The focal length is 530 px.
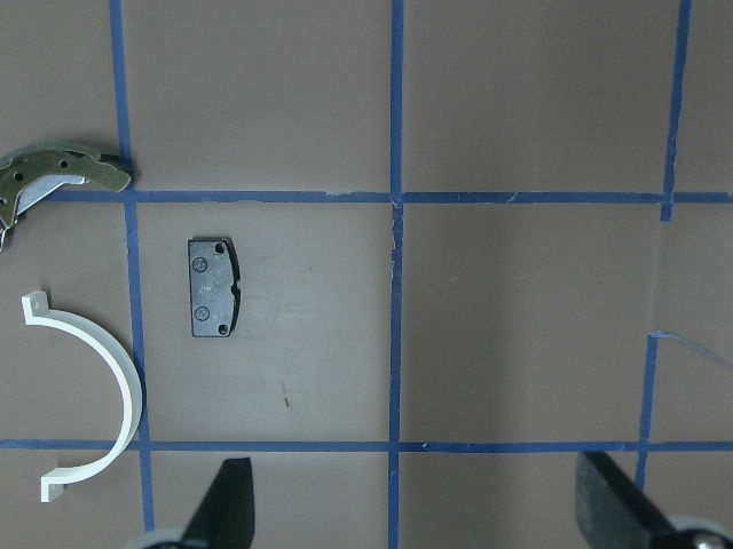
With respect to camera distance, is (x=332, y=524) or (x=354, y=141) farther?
(x=332, y=524)

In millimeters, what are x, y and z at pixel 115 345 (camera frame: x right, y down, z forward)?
(-236, 67, 488)

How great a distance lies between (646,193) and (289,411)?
0.384m

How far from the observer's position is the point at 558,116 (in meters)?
0.463

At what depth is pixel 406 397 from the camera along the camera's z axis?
1.654ft

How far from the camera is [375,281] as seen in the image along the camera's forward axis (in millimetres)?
486

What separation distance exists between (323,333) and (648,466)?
342 millimetres

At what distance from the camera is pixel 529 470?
1.692ft

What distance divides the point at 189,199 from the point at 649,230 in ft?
1.364

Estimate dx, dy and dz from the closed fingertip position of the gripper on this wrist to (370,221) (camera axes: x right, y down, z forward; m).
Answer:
(-0.013, -0.106, 0.317)

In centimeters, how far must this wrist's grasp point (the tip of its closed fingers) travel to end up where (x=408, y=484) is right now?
38.7

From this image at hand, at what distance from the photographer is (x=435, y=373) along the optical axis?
0.500 meters

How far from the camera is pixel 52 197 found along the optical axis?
1.554 ft

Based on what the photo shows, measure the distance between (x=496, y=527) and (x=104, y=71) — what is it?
0.560 metres

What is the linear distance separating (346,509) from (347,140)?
35.5cm

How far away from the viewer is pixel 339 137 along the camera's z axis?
46.6 centimetres

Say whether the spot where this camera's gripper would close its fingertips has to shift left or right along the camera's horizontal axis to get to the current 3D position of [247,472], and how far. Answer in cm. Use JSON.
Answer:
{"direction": "left", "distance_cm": 4.5}

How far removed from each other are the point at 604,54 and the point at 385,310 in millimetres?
294

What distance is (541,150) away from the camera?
0.467 metres

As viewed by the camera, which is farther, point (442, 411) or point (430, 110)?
point (442, 411)

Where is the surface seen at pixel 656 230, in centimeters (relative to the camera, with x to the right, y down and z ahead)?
(25.8, -3.9, 47.8)

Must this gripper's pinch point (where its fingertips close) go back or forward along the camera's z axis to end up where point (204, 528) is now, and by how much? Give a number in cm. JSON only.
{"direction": "back", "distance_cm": 4.9}

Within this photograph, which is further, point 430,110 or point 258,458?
point 258,458

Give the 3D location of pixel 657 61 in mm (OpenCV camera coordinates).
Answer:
(247, -184, 455)

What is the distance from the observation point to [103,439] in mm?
510
